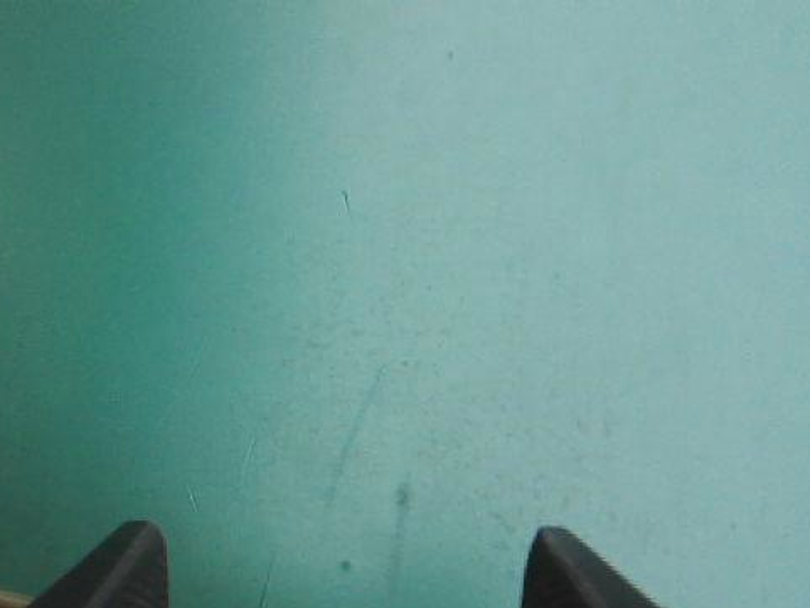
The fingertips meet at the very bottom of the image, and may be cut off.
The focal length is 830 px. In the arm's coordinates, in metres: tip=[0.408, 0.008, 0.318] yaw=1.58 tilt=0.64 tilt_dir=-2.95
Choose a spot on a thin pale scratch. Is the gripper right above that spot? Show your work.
Thin pale scratch: pixel (373, 391)
Going straight down, the gripper lands at: (407, 593)
Gap right in the image ≈ -0.015 m
Gap up in the image ≈ 0.087 m
Image right, in the arm's axes = (cos(yaw), sin(yaw)) = (cos(1.58), sin(1.58)) = (-0.009, 1.000)
Image up, in the arm's axes = (-sin(yaw), cos(yaw)) = (-1.000, -0.009)
Move = gap right × image right + gap up × image up = -0.015 × (-0.009, 1.000) + 0.087 × (-1.000, -0.009) = (-0.087, -0.016) m
Goal = tip + move = (0.408, 0.008) + (-0.087, -0.016) = (0.321, -0.008) m
Distance to move = √((-0.087)² + (-0.016)²) = 0.088 m
Lined up (within 0.02 m)? 0.088 ≥ 0.02, so no
